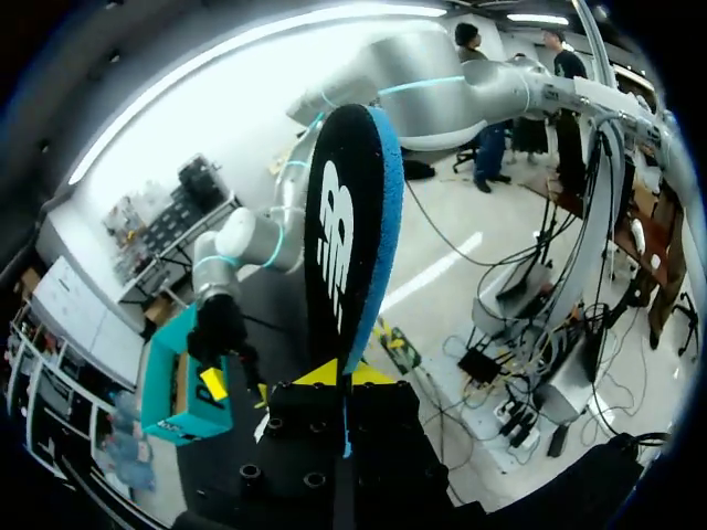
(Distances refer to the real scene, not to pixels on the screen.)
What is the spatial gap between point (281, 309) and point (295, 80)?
9.529 feet

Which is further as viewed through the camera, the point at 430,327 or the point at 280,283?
the point at 430,327

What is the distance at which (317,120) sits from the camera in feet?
1.543

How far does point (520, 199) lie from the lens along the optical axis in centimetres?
177.0

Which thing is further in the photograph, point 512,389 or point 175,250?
point 175,250

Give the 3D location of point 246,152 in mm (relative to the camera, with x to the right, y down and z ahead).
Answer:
(-1286, -1463, 2418)

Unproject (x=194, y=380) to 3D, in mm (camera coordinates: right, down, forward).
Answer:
(-396, 278, 449)

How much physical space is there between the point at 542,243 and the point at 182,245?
374.7 centimetres

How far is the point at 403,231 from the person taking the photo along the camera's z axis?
2.048 metres

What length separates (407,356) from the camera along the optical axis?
124.3 centimetres

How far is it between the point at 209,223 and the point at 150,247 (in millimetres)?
899

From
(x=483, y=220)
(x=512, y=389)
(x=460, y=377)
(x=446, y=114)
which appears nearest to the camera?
(x=446, y=114)

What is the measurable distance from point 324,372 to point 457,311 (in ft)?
4.606

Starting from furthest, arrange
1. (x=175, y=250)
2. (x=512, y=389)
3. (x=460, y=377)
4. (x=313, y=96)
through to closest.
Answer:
(x=175, y=250) → (x=460, y=377) → (x=512, y=389) → (x=313, y=96)

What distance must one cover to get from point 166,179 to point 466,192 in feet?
11.623

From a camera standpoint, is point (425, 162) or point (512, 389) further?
point (425, 162)

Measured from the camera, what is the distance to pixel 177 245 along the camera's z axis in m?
2.569

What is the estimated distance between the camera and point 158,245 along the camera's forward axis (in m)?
2.151

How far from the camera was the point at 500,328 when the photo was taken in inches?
34.32

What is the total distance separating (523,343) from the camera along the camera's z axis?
2.780 feet

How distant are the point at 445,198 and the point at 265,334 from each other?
7.071ft

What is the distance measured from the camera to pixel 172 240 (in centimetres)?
222.2

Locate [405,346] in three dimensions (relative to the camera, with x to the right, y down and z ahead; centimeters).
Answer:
(32.2, 43.9, 129.2)
